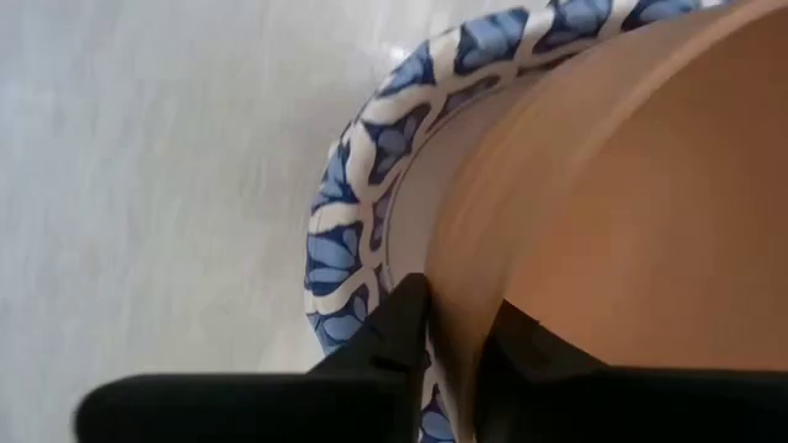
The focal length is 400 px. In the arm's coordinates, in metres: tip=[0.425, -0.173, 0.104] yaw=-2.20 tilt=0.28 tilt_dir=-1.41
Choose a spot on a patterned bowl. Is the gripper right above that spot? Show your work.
Patterned bowl: pixel (345, 246)
Going straight down, the gripper lands at: (398, 248)
Gap right in the image ~ -0.023 m
Gap up in the image ~ 0.010 m
Image right, in the arm's axes = (cos(yaw), sin(yaw)) = (cos(-2.20), sin(-2.20)) = (-0.589, -0.808)
Image up, in the arm's axes = (-sin(yaw), cos(yaw)) = (0.808, -0.589)
Move = gap right * image right + gap up * image up = -0.023 * (-0.589, -0.808) + 0.010 * (0.808, -0.589) = (0.022, 0.013) m
Goal = tip + move = (0.425, -0.173) + (0.022, 0.013) = (0.447, -0.160) m
Length of the move = sqrt(0.022**2 + 0.013**2) = 0.026 m
Lined up (within 0.02 m)? 0.026 >= 0.02, so no
